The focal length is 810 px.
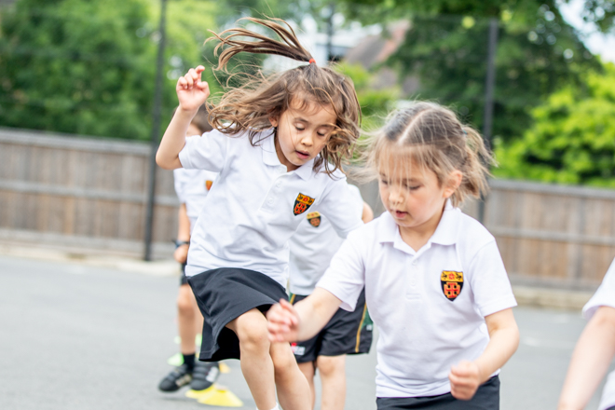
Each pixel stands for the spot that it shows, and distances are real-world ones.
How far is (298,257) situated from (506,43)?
10183 millimetres

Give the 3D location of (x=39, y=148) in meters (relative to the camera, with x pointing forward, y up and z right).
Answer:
(13.31, 0.93, -4.42)

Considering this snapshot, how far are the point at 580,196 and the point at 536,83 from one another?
2.04 metres

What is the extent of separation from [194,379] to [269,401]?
2329 mm

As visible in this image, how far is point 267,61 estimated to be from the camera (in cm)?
1541

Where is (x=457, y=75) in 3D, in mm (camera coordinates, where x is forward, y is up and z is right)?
(13668, 2162, 2489)

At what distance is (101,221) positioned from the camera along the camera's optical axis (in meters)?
13.3

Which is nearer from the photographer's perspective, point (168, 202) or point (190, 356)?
point (190, 356)

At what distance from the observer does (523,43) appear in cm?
1370

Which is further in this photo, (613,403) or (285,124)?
(285,124)

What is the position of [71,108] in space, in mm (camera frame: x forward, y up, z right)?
(17873, 2129, -5218)

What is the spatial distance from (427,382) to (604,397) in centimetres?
61

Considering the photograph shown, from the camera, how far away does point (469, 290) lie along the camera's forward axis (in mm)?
2561

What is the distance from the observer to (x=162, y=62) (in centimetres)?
1293

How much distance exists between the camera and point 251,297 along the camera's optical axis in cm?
316

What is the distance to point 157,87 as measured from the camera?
40.9ft

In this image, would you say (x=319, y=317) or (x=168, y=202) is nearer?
(x=319, y=317)

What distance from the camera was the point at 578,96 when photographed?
1457 centimetres

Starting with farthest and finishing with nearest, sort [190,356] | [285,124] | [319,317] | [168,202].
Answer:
[168,202] → [190,356] → [285,124] → [319,317]

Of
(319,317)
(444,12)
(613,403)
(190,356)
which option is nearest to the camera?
(613,403)

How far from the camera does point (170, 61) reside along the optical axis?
28.6 meters

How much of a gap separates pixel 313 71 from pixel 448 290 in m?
1.24

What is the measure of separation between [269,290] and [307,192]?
0.44 meters
